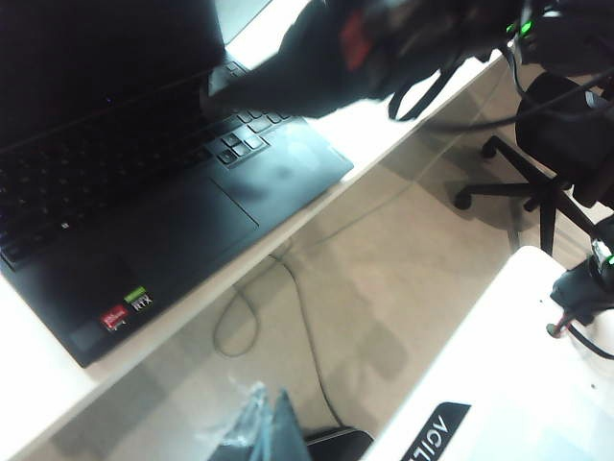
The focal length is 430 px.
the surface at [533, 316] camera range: 51.0 cm
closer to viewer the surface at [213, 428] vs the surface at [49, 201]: the surface at [49, 201]
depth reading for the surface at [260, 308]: 123.2 cm
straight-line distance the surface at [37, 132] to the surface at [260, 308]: 87.9 cm
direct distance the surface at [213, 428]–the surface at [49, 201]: 81.3 cm
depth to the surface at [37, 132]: 41.8 cm
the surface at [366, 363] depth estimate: 123.8 cm
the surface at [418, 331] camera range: 134.7 cm
